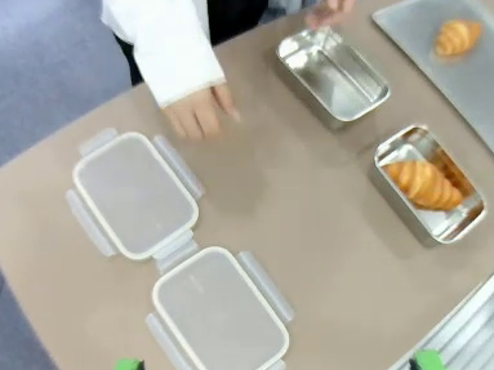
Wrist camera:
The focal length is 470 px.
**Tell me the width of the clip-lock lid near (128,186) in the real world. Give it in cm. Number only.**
13.3

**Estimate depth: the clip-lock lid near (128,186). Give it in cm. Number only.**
66.9

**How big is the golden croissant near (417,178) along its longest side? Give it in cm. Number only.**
11.3

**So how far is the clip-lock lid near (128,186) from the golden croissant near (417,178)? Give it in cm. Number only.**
44.4

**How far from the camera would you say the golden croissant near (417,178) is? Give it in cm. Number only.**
71.3

